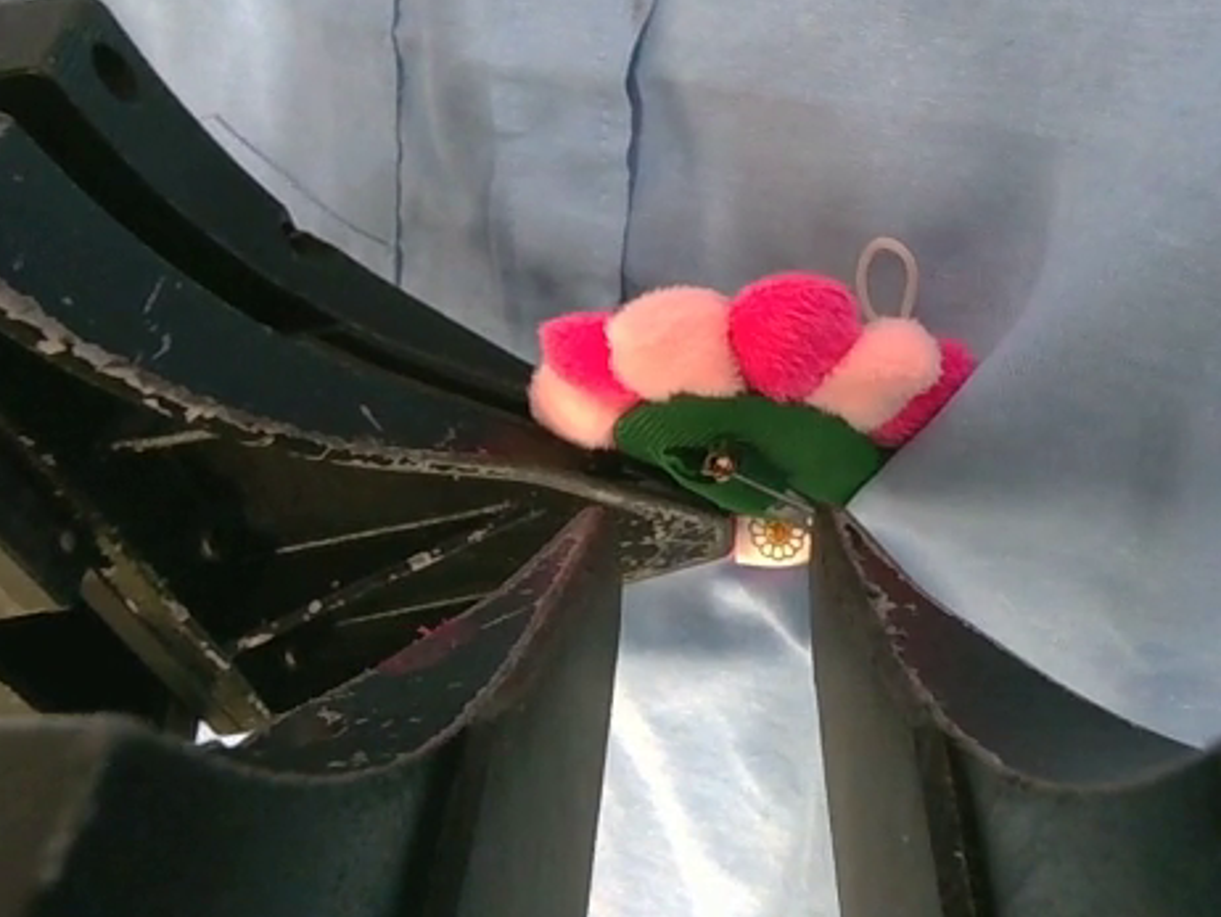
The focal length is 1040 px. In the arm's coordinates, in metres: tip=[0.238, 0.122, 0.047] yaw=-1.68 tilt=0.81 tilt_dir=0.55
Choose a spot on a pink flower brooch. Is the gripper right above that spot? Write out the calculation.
Pink flower brooch: pixel (773, 400)
Where the gripper would land: (814, 465)
Error right in the image ≈ 0.006 m (as if seen from straight overhead; perspective puts the point's pixel left of the landing spot)
Error up in the image ≈ 0.018 m
Image right, in the arm's axes = (cos(yaw), sin(yaw)) = (cos(-1.68), sin(-1.68)) = (-0.109, -0.994)
Image up, in the arm's axes = (-sin(yaw), cos(yaw)) = (0.994, -0.109)
Move = error right × image right + error up × image up = 0.006 × (-0.109, -0.994) + 0.018 × (0.994, -0.109) = (0.017, -0.008) m
New position = tip + move = (0.238, 0.122) + (0.017, -0.008) = (0.255, 0.114) m
Distance to move = √(0.017² + (-0.008)²) = 0.019 m
Lined up (within 0.02 m)? 0.019 < 0.02, so yes
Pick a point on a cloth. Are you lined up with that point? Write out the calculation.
Cloth: pixel (1190, 38)
Where the gripper would land: (814, 465)
Error right in the image ≈ 0.052 m
Error up in the image ≈ 0.067 m
Image right, in the arm's axes = (cos(yaw), sin(yaw)) = (cos(-1.68), sin(-1.68)) = (-0.109, -0.994)
Image up, in the arm's axes = (-sin(yaw), cos(yaw)) = (0.994, -0.109)
Move = error right × image right + error up × image up = 0.052 × (-0.109, -0.994) + 0.067 × (0.994, -0.109) = (0.061, -0.059) m
New position = tip + move = (0.238, 0.122) + (0.061, -0.059) = (0.299, 0.063) m
Distance to move = √(0.061² + (-0.059)²) = 0.085 m
Lined up (within 0.02 m)? 0.085 ≥ 0.02, so no
